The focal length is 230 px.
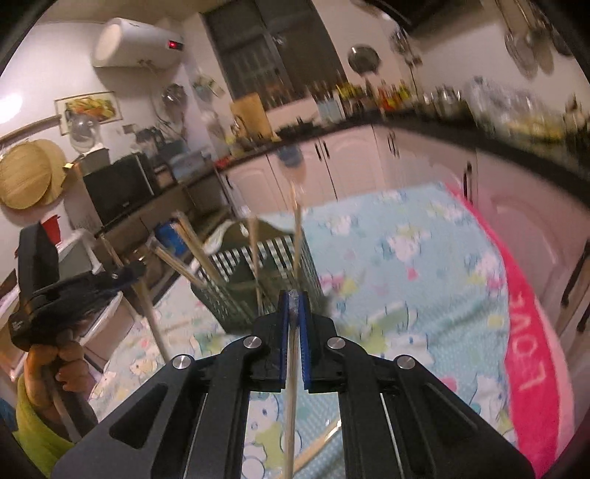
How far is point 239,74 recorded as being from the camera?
1883 mm

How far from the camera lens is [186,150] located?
1.648 m

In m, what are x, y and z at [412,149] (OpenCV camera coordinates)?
(0.521, -0.408, 0.839)

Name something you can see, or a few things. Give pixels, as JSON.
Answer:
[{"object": "pink towel", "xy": [531, 332]}, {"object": "holder", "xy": [273, 265]}]

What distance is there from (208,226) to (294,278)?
54.01 inches

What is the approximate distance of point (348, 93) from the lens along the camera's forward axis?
167.9cm

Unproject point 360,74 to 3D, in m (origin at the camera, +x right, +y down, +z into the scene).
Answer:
(0.623, -1.559, 1.615)

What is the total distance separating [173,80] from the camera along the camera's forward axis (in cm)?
151.9

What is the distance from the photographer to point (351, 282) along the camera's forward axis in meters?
0.369

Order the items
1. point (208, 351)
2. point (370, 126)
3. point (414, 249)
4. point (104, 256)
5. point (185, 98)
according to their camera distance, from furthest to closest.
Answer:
point (185, 98) → point (370, 126) → point (104, 256) → point (414, 249) → point (208, 351)

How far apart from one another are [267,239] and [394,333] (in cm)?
22.6

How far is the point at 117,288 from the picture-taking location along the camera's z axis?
0.180 meters

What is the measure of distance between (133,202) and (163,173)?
0.322 metres

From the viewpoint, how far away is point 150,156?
1.118 m

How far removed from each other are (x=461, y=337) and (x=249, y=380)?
269 millimetres

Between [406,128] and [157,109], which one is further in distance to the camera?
[157,109]

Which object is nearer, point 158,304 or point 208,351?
point 208,351

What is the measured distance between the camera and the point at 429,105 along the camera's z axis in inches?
23.67
